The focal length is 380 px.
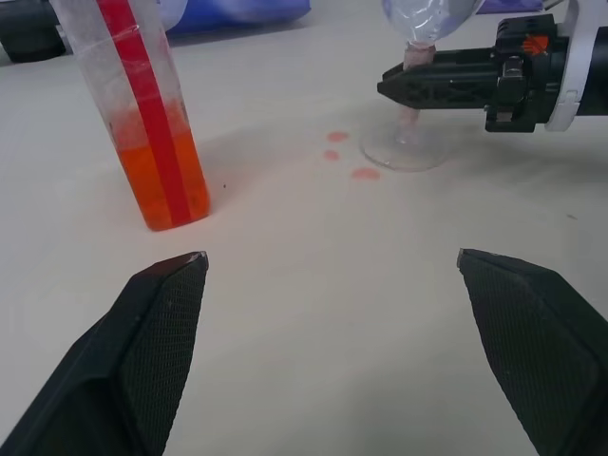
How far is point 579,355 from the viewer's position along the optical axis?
0.060 metres

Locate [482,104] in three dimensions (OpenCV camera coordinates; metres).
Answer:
(0.110, -0.078, 0.233)

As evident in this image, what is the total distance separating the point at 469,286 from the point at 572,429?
0.041m

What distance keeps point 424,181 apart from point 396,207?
0.037m

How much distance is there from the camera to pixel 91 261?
215mm

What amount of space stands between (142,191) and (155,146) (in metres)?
0.029

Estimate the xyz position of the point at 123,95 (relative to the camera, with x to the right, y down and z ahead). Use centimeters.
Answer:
(-8.5, -6.3, 17.4)

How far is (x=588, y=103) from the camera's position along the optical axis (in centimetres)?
20.8

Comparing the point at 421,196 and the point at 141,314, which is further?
the point at 421,196

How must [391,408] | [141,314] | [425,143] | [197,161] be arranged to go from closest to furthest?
[141,314]
[391,408]
[197,161]
[425,143]

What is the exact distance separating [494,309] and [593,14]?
0.205 metres

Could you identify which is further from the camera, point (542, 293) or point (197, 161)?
point (197, 161)

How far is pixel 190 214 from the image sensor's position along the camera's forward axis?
0.232 m

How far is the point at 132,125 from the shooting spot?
0.184 meters

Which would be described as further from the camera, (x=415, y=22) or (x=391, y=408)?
(x=415, y=22)

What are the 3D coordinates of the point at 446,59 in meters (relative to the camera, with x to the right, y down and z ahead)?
(0.090, -0.108, 0.236)

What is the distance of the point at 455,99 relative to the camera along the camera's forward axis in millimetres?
237

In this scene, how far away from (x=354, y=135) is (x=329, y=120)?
0.034 metres

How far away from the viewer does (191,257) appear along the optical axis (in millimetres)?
96

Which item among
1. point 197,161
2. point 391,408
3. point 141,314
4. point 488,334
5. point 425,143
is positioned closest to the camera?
point 141,314

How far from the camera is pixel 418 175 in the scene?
0.885 ft

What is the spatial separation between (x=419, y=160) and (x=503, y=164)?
61 mm

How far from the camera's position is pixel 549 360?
67 millimetres
